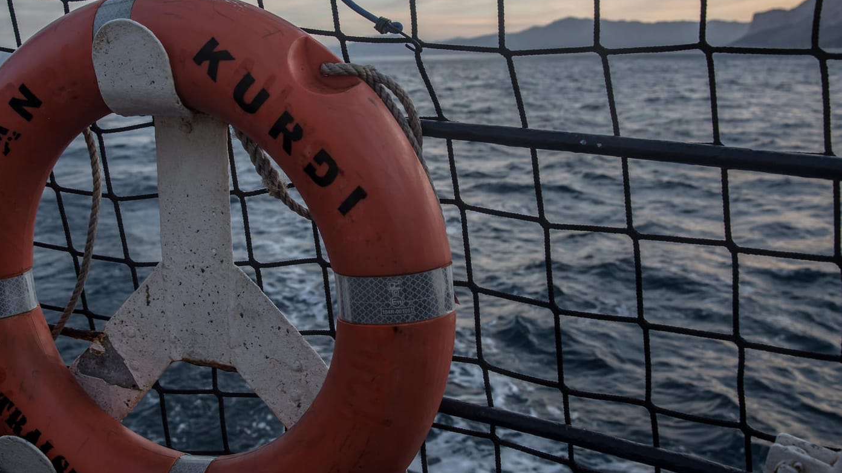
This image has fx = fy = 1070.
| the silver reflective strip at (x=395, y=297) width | 0.06 m |
